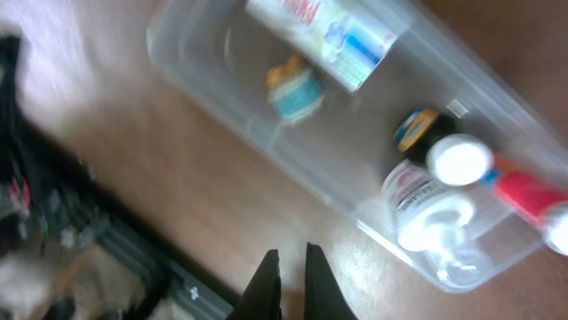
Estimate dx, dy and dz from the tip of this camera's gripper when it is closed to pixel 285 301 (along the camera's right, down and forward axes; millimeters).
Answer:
(6, 161, 298)

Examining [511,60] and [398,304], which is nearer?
[511,60]

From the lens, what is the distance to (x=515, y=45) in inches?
10.18

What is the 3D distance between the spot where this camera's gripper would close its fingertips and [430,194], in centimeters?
17.5

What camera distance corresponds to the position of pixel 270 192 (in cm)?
34.2

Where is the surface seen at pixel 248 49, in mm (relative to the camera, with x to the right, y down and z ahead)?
(-34, -111, 292)

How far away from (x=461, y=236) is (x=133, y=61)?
352 mm

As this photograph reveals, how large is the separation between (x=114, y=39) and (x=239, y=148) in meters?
0.18

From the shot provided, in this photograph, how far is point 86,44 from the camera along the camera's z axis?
1.030 ft

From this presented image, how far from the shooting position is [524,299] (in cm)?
34.0

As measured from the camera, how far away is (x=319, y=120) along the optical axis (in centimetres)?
30.5

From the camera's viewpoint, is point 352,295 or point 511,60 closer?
point 511,60

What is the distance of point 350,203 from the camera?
1.087ft

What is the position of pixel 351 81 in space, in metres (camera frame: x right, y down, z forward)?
(0.062, -0.069, 0.257)

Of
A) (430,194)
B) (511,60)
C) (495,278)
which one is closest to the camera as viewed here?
(430,194)

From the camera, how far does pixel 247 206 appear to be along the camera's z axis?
0.35 m

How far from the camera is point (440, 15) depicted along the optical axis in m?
0.26

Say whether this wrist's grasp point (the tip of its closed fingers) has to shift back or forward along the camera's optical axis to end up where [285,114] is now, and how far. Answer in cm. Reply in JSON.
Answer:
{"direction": "forward", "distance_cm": 17.1}

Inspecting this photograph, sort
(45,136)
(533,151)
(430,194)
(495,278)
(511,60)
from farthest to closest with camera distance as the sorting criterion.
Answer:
(45,136) → (495,278) → (533,151) → (511,60) → (430,194)

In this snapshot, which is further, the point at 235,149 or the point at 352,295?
the point at 352,295

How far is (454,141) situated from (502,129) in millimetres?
141

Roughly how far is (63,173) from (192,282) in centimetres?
21.2

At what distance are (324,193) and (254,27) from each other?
0.19 m

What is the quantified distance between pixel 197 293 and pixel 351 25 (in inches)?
14.59

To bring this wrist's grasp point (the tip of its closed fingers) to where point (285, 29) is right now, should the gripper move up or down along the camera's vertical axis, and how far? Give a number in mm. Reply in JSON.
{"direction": "up", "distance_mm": 149}

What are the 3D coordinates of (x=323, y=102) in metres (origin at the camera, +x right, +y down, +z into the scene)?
(0.044, -0.058, 0.299)

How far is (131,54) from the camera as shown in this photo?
12.24 inches
